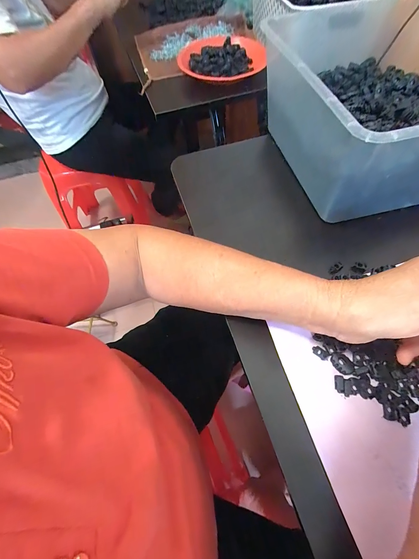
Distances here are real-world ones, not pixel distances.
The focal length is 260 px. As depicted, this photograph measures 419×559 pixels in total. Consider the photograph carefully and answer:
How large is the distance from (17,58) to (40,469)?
2.347 ft

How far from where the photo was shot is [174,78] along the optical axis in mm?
602

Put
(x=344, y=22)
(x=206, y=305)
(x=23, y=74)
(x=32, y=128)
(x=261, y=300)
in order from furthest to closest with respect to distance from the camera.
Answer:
(x=32, y=128)
(x=23, y=74)
(x=344, y=22)
(x=206, y=305)
(x=261, y=300)

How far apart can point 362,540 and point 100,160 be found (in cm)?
102.5

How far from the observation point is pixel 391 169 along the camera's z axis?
0.275 metres

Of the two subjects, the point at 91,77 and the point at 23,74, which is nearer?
the point at 23,74

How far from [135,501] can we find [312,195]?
1.304 ft

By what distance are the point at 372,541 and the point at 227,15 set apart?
1.078 m

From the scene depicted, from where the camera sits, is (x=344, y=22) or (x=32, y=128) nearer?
(x=344, y=22)

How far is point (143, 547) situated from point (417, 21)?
735 mm

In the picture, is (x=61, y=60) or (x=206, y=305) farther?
(x=61, y=60)

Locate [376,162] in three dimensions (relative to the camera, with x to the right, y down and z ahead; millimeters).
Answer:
(167, -117, 258)

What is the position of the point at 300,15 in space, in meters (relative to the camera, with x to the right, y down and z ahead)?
(0.156, -0.455, 0.444)

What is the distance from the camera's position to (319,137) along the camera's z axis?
0.338 m

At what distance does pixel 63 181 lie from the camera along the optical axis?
933mm

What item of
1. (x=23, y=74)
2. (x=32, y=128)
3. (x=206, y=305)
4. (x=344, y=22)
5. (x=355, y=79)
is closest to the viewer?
(x=206, y=305)

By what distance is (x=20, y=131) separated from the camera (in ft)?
5.874

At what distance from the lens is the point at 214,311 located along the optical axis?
0.288 metres

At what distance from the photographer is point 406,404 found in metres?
0.244

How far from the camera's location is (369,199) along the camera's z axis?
0.327 m

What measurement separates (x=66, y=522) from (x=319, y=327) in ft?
0.727

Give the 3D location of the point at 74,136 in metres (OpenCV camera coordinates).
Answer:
(-0.419, -0.442, 0.800)

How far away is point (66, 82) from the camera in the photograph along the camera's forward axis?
0.715m
